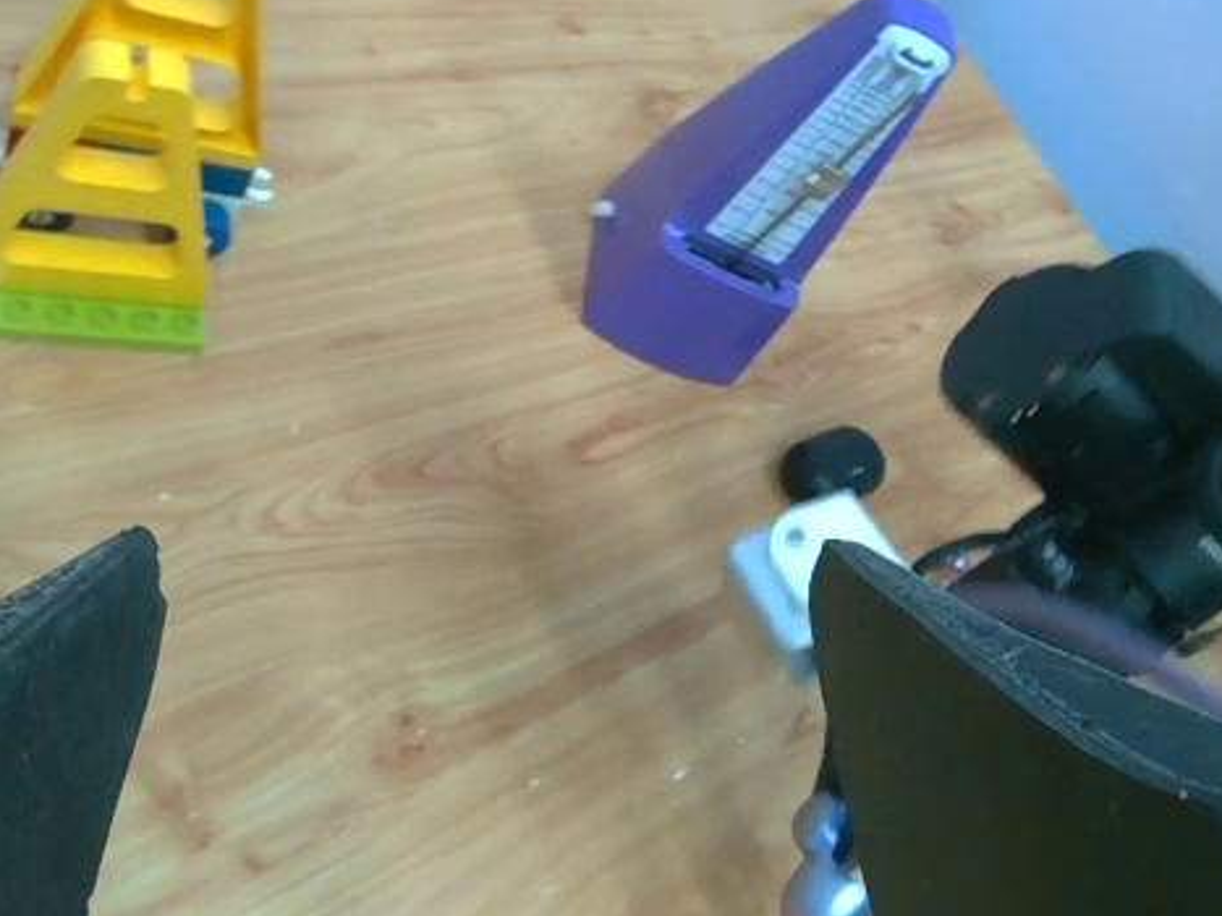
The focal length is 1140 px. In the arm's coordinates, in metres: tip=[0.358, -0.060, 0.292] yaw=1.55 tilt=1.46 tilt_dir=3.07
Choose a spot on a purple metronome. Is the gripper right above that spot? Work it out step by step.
Purple metronome: pixel (726, 208)
Going straight down, the gripper lands at: (146, 898)
Gap right in the image ≈ 0.200 m
Gap up in the image ≈ 0.300 m
Image right, in the arm's axes = (cos(yaw), sin(yaw)) = (cos(1.55), sin(1.55)) = (0.021, 1.000)
Image up, in the arm's axes = (-sin(yaw), cos(yaw)) = (-1.000, 0.021)
Move = gap right × image right + gap up × image up = 0.200 × (0.021, 1.000) + 0.300 × (-1.000, 0.021) = (-0.296, 0.206) m
Target = tip + move = (0.358, -0.060) + (-0.296, 0.206) = (0.062, 0.146) m
Distance to move = √((-0.296)² + 0.206²) = 0.361 m
Lined up (within 0.02 m)? 0.361 ≥ 0.02, so no
